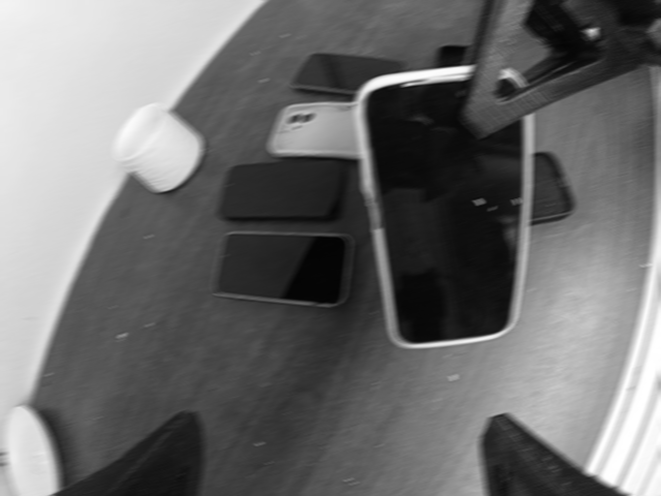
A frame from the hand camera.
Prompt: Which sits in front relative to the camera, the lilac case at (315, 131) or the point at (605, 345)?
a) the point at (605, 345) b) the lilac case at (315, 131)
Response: a

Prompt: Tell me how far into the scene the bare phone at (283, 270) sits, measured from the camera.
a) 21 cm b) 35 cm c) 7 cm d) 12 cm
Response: b

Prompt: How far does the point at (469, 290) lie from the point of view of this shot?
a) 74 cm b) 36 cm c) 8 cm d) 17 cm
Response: d

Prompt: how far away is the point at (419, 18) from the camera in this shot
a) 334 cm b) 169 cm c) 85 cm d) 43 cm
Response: d

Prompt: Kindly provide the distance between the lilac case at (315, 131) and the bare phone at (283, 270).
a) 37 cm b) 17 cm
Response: b

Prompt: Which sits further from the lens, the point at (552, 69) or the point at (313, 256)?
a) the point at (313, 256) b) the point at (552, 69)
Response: a

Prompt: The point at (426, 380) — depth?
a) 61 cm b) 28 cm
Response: b

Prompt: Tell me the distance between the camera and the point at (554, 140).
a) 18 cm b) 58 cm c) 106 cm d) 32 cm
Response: d

